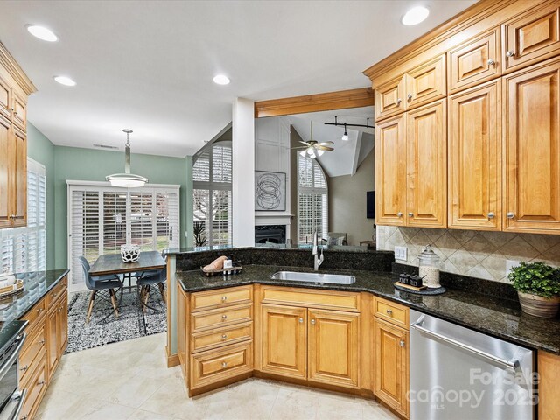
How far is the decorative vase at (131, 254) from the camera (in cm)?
409.4
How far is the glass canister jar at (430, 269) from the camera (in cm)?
215.2
